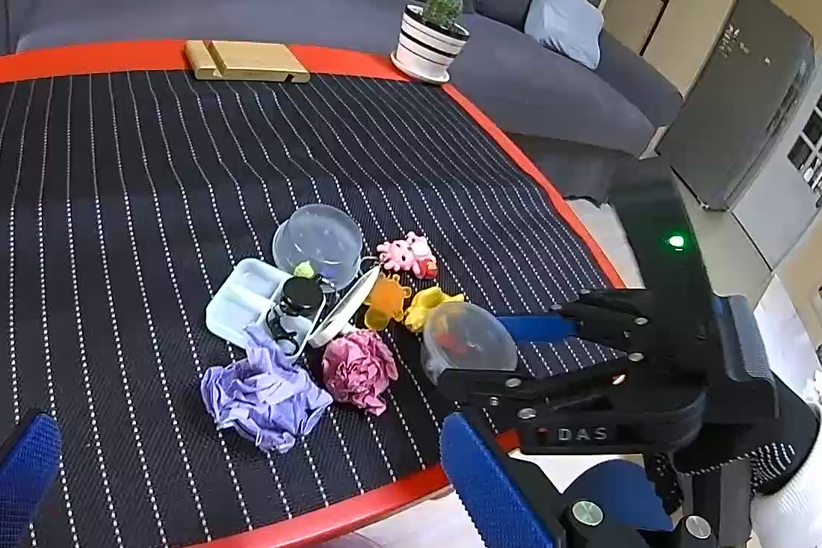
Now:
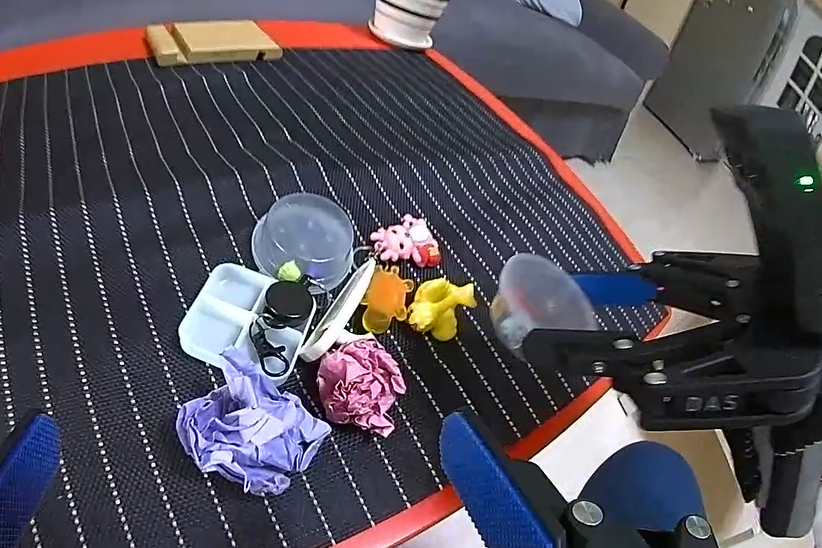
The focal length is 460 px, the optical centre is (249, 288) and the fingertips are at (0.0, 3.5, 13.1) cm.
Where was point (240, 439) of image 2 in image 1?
[256, 399]
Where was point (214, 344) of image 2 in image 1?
[236, 324]
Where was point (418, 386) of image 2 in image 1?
[409, 377]
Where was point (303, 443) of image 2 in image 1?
[308, 410]
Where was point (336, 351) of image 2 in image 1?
[340, 338]
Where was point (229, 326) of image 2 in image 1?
[249, 312]
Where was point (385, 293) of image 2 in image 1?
[386, 297]
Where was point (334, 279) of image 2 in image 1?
[342, 281]
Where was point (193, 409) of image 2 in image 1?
[218, 372]
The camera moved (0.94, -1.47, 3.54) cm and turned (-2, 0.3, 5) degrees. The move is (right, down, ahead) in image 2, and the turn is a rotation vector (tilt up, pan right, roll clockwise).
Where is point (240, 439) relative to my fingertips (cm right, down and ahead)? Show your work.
Same point in image 1: (256, 399)
Lens distortion: small
Corrected for the turn = (256, 399) rotated by (2, -0.3, -5) degrees = (262, 381)
Parallax in y = 381 - 439 = -58 px
Pixels from centre = 381 - 288 = 93 px
Depth = (focal length · move down - pixels from centre · move ahead) / parallax = (460 · (-1.47) - 93 · 3.54) / (-58) = (-676.2 - 329.22) / (-58) = -1005.42 / (-58) = 17.3 cm
Right of the camera ≈ -0.3 cm
Down from the camera ≈ 5.9 cm
Offset = (right, down, depth) - fingertips = (-0.3, 5.9, 17.3) - (0.0, 3.5, 13.1) = (-0.3, 2.4, 4.2) cm
Would the fingertips close on that exact spot? no
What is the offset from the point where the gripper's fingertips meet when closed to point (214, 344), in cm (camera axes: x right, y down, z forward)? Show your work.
Same point in image 1: (236, 324)
Lens distortion: small
Corrected for the turn = (236, 324) rotated by (2, -0.3, -5) degrees = (236, 309)
Parallax in y = 309 - 344 = -35 px
Pixels from centre = 309 - 288 = 21 px
Depth = (focal length · move down - pixels from centre · move ahead) / parallax = (460 · (-1.47) - 21 · 3.54) / (-35) = (-676.2 - 74.34) / (-35) = -750.54 / (-35) = 21.4 cm
Right of the camera = (x - centre x) · depth / focal length = (214 - 249) · 21.4 / 460 = -1.6 cm
Down from the camera = (y - centre y) · depth / focal length = (344 - 288) · 21.4 / 460 = 2.6 cm
Offset = (right, down, depth) - fingertips = (-1.6, 2.6, 21.4) - (0.0, 3.5, 13.1) = (-1.6, -0.9, 8.3) cm
Would the fingertips close on that exact spot? no
